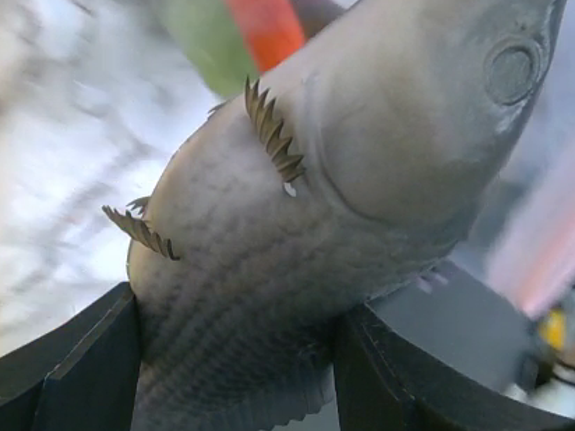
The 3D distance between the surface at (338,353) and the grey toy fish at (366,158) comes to 48 mm.
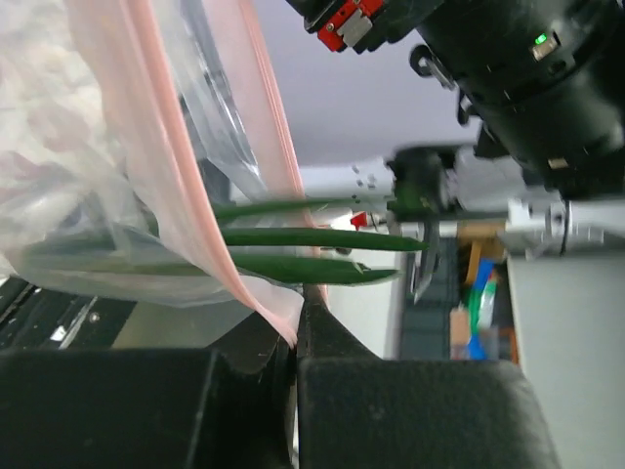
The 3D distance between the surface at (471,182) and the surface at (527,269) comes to 2784 mm.
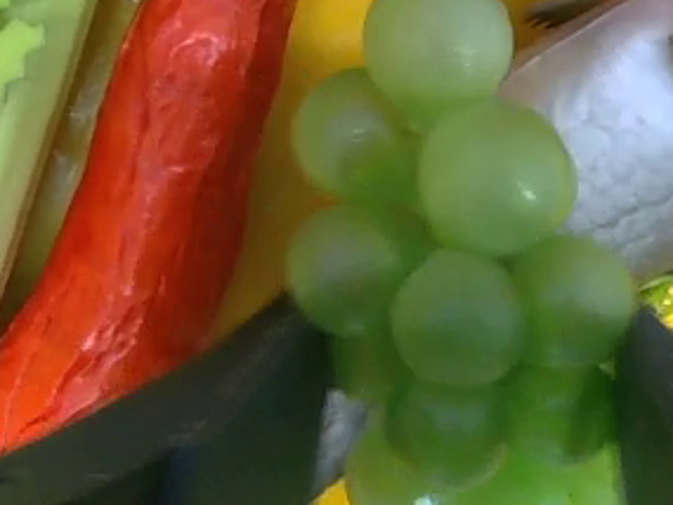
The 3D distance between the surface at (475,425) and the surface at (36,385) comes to 67 mm.
